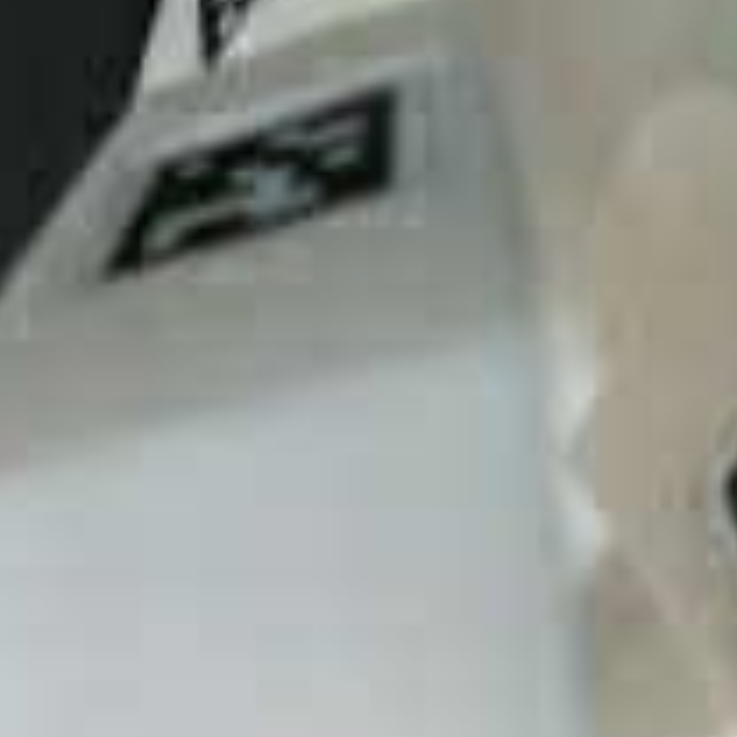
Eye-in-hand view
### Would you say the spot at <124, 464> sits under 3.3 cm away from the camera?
No.

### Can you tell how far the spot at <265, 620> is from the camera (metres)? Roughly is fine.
0.06 m.

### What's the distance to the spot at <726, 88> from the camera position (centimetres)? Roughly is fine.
16 cm.

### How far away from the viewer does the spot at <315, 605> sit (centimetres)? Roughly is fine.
6 cm.

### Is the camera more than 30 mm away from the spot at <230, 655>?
Yes.

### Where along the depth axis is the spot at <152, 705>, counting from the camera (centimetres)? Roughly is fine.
7 cm.

